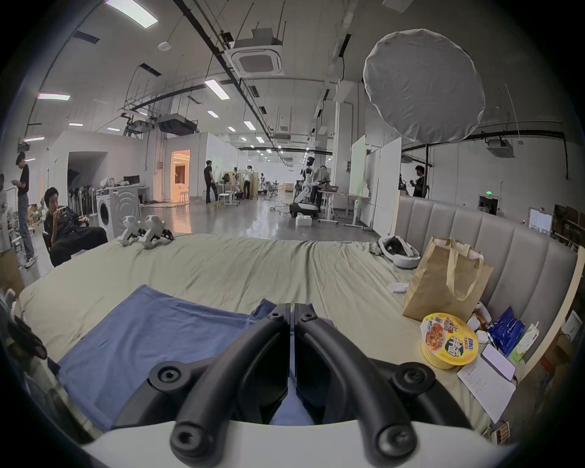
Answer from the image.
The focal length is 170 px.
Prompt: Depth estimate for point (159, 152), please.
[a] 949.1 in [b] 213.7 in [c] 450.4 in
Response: b

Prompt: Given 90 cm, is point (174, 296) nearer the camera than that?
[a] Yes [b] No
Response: a

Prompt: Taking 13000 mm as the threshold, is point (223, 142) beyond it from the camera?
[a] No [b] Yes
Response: a

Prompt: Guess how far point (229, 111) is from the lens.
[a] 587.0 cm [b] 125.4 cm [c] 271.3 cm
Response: a

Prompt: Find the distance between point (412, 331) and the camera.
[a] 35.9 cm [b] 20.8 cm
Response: a

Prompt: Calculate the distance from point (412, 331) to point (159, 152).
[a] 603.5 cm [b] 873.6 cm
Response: b

